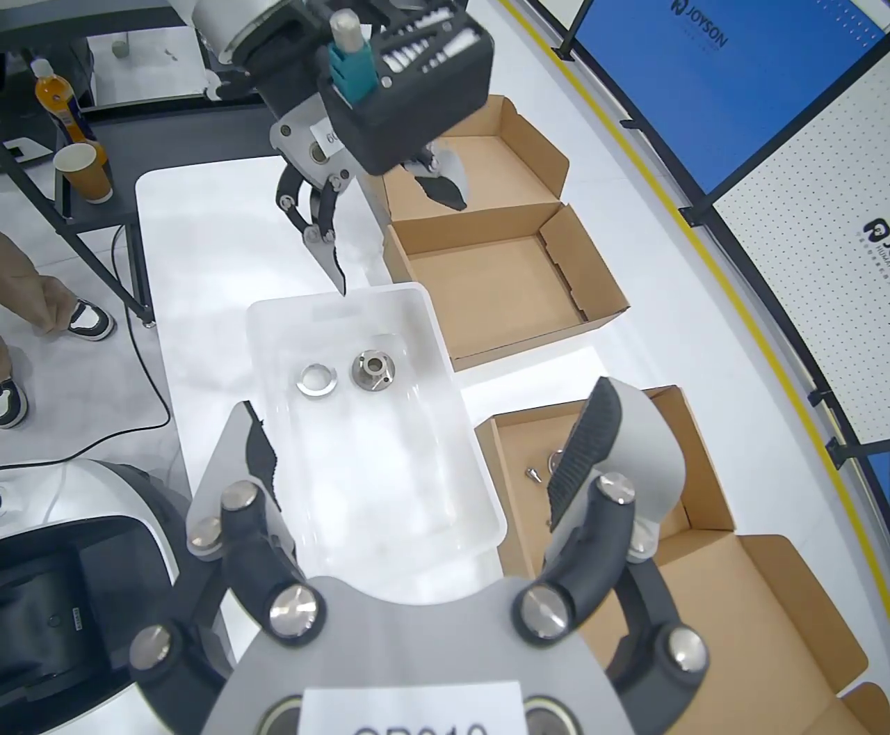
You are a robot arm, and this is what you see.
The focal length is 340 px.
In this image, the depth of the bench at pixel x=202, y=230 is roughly 443 millimetres.
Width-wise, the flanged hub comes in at 54 millimetres.
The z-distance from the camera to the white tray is 400 millimetres.
